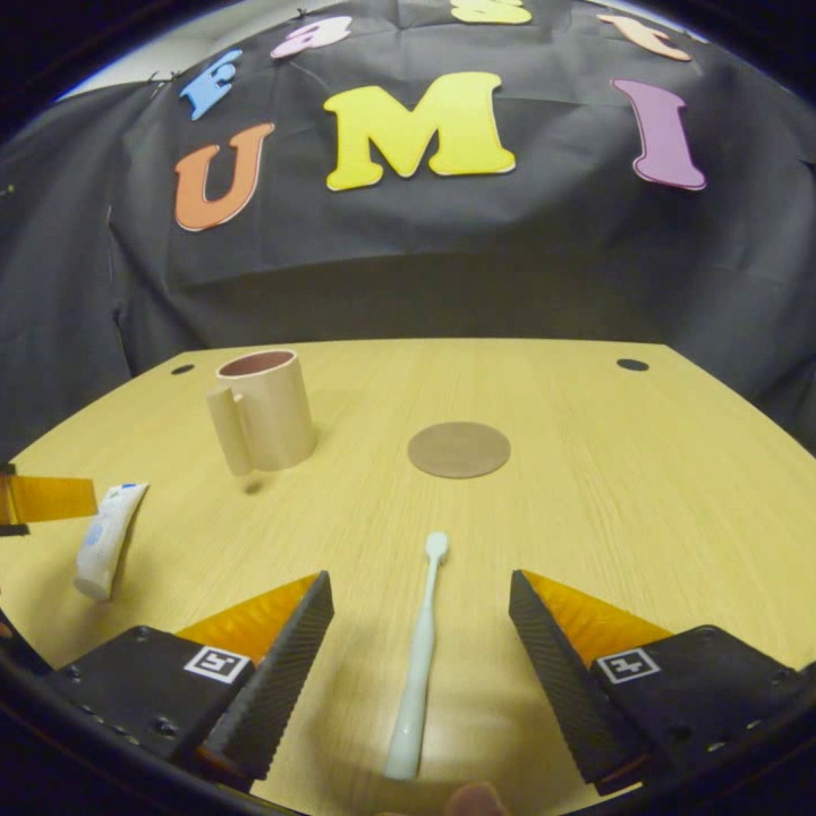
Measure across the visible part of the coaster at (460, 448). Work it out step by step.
Physical size ≈ 9.2 cm
Opposite edges: (407, 449), (510, 449)
Apparent size = 510 - 407 = 103 px
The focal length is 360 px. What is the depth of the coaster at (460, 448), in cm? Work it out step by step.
Depth = focal length * physical size / apparent size = 360 * 9.2 / 103 = 32.2 cm
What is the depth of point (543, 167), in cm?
44.1
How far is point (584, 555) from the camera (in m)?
0.198
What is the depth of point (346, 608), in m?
0.174
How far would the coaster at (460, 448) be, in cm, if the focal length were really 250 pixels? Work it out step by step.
Depth = focal length * physical size / apparent size = 250 * 9.2 / 103 = 22.3 cm
